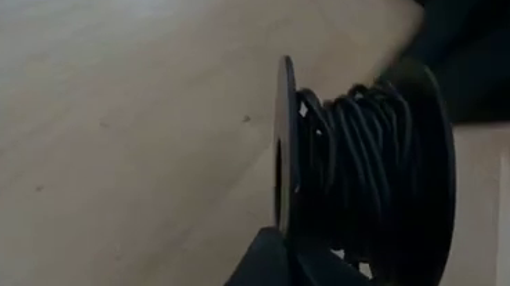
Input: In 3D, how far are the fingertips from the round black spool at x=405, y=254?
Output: ~31 mm
